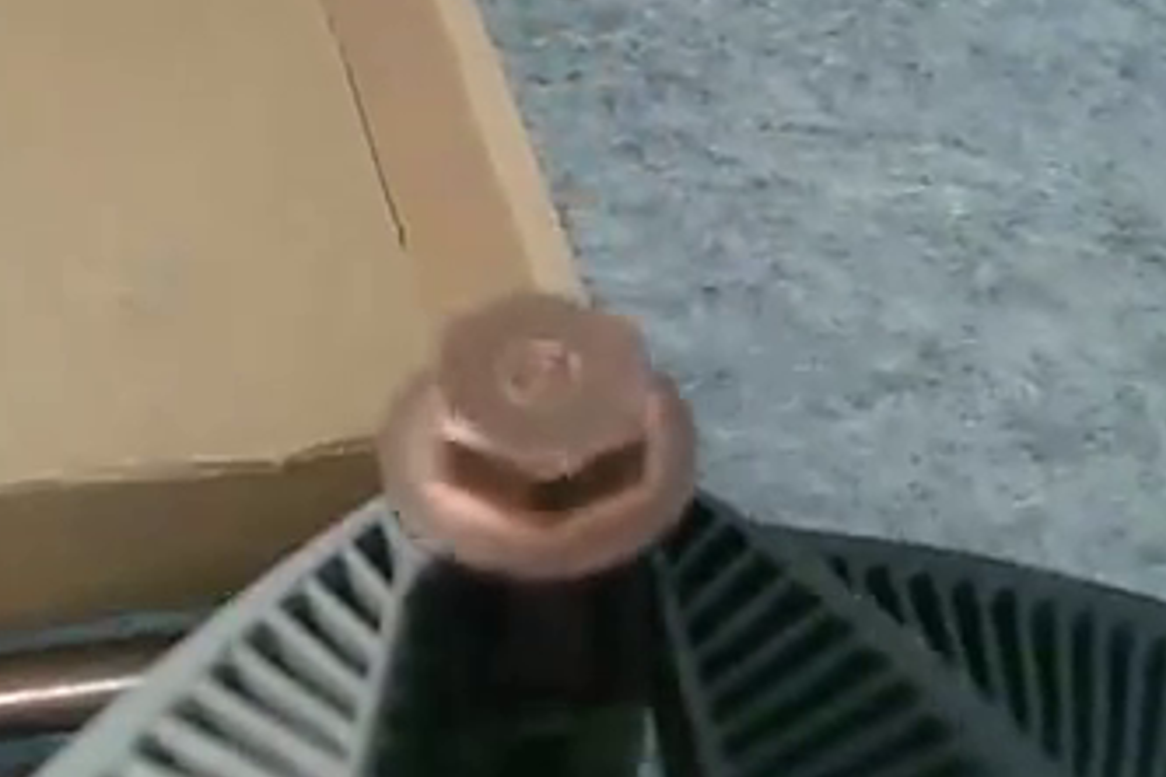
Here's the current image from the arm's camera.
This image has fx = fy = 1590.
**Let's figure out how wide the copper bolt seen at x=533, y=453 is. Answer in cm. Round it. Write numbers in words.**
two centimetres

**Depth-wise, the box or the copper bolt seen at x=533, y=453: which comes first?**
the copper bolt

